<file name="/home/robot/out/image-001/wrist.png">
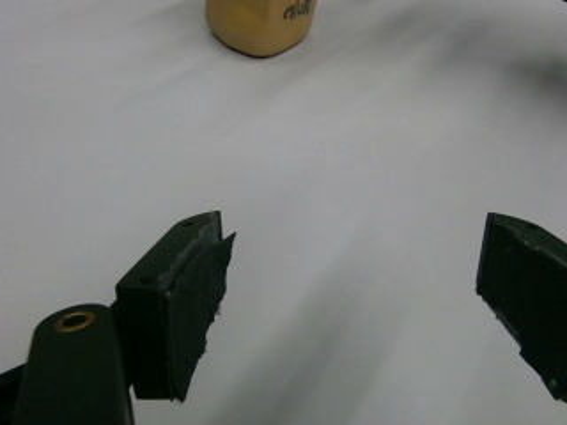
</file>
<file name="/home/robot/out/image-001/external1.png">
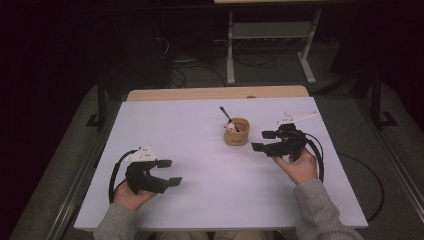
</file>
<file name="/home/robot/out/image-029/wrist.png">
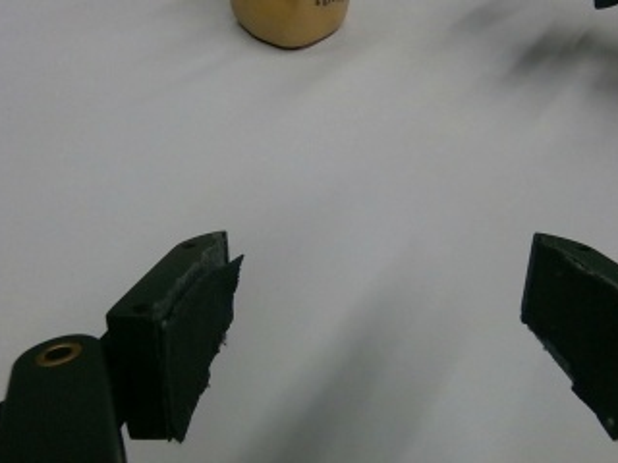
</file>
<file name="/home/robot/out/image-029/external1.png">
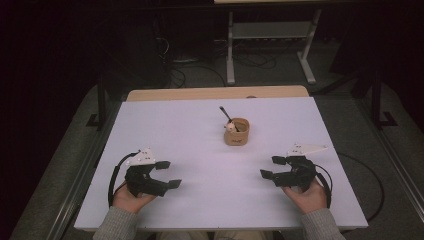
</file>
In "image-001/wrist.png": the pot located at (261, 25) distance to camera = 10.5 inches.
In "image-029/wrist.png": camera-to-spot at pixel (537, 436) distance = 6.2 inches.
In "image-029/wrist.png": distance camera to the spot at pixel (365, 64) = 11.3 inches.
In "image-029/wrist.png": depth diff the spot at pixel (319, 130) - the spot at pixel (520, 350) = 2.6 inches.
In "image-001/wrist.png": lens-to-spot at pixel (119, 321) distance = 2.9 inches.
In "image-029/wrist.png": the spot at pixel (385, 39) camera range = 12.0 inches.
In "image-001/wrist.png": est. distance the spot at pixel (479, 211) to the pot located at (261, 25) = 7.5 inches.
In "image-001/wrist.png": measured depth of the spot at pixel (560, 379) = 2.7 inches.
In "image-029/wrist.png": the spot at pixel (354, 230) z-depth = 8.1 inches.
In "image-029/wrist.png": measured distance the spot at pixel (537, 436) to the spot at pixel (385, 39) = 10.6 inches.
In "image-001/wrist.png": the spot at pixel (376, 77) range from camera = 11.5 inches.
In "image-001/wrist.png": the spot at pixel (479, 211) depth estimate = 8.9 inches.
